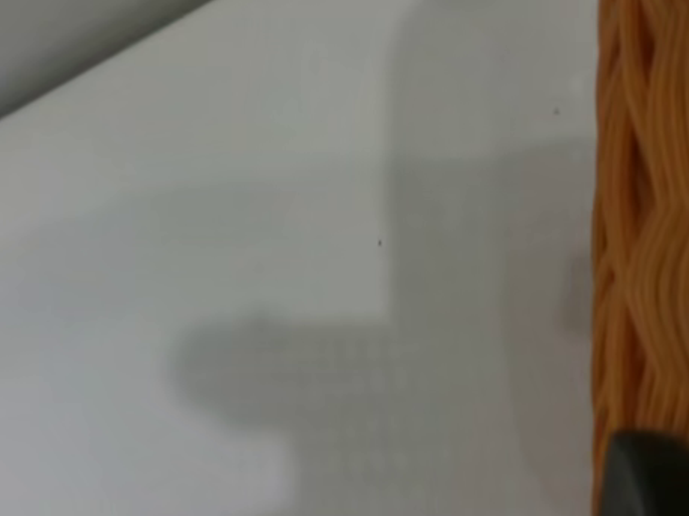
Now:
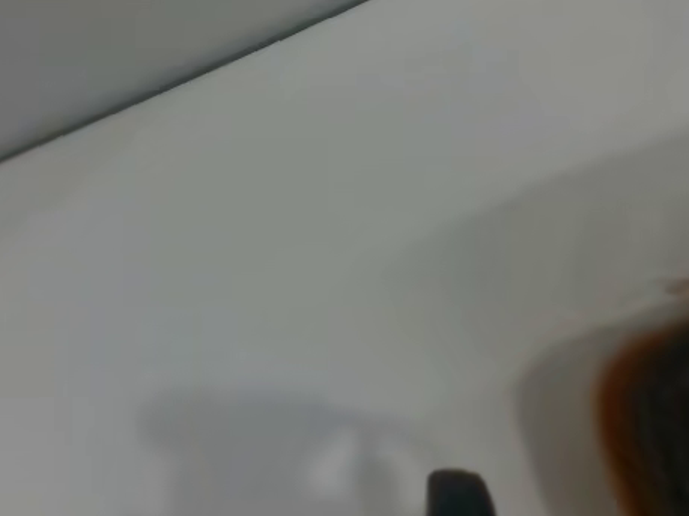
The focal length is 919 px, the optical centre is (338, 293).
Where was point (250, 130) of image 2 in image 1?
[116, 244]
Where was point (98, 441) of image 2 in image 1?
out of view
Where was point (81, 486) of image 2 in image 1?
out of view
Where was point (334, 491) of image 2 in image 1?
out of view
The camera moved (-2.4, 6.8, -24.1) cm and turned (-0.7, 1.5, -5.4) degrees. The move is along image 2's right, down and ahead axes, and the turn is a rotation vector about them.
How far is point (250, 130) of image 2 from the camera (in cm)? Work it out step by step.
In image 1: (116, 244)
Lens distortion: small
With the camera's turn undone = (116, 244) rotated by (0.7, -1.5, 5.4) degrees = (96, 210)
Shift in x = 96 - 250 = -154 px
Pixels from centre = 96 - 338 = -242 px
Depth = (focal length * move right - pixels from centre * move ahead) / shift = (919 * (-2.4) - (-242) * (-24.1)) / (-154) = (-2205.6 - 5832.2) / (-154) = -8037.8 / (-154) = 52.2 cm
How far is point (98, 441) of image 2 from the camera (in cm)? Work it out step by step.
In image 1: out of view, so can't triangulate
Depth by eye ~ 49.7 cm
